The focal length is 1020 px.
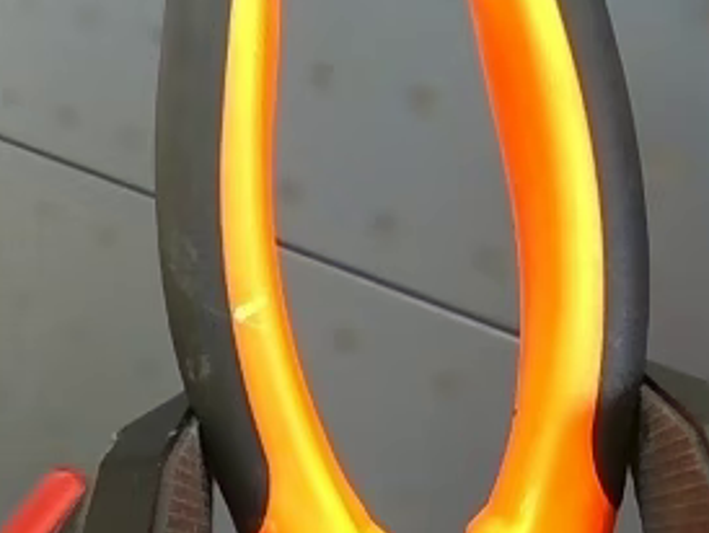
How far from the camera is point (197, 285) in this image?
0.397 feet

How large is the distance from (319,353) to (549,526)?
131 mm

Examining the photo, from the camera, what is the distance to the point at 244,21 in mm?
125

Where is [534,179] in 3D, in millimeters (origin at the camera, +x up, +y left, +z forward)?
(10, -22, 127)

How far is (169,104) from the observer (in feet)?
0.41

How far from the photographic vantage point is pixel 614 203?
0.12 meters

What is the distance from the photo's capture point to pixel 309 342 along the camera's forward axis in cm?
24.5

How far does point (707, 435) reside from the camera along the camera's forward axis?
4.33 inches

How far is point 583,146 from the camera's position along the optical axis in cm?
12.5

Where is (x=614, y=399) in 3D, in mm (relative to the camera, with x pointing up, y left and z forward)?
(-16, -31, 118)

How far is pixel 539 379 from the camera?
120mm

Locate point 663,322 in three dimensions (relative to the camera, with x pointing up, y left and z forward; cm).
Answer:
(-1.1, -5.8, 18.9)

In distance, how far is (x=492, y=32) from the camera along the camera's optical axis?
13.2 cm
